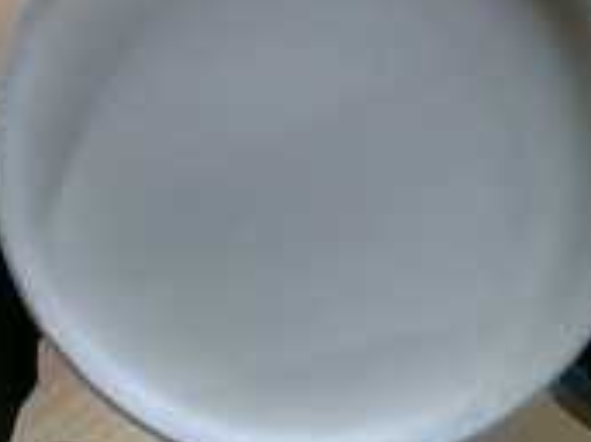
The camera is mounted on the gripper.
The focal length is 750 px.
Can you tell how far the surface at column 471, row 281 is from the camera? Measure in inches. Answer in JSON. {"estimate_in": 3}
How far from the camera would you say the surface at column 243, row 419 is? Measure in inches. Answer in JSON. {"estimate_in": 3}
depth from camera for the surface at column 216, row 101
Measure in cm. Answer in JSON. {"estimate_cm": 8}
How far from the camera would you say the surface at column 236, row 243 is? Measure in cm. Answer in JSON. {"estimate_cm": 8}
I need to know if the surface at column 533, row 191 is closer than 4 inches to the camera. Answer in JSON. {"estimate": true}
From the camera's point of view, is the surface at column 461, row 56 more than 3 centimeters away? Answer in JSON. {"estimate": true}
